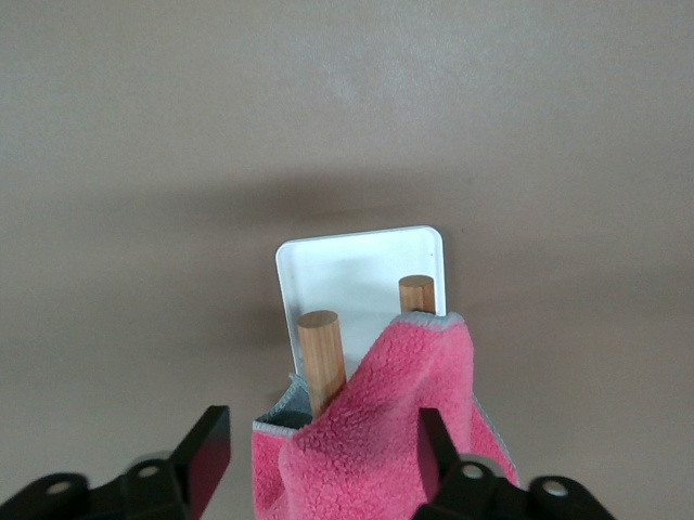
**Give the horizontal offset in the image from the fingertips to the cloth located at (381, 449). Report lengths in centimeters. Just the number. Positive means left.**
-2.2

